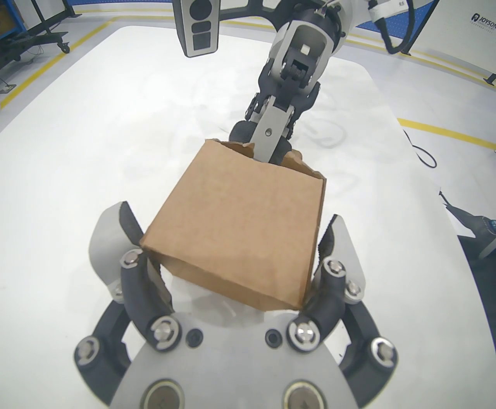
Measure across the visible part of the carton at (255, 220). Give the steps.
Actual size ≈ 8.0 cm
Endpoints: (173, 188), (316, 245)
Size in the image = √((316 - 173)² + (245 - 188)²) = 154 px
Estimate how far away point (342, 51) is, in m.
1.943
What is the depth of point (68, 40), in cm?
174.8
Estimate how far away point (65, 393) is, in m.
0.105
